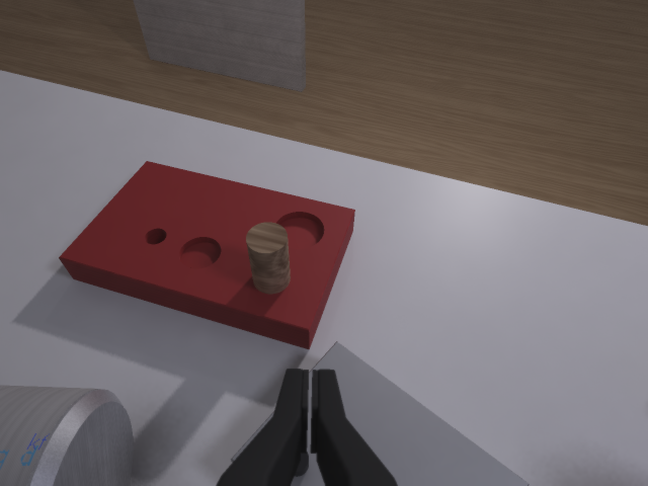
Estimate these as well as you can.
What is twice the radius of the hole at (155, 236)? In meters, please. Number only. 0.012
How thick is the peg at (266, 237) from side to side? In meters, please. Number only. 0.019
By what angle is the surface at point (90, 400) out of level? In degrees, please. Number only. 62
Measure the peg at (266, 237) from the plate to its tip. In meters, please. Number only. 0.032
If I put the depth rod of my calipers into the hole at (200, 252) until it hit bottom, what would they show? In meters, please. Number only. 0.005
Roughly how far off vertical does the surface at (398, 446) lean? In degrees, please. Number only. 90
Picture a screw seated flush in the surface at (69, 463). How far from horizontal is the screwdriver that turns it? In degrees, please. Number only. 0
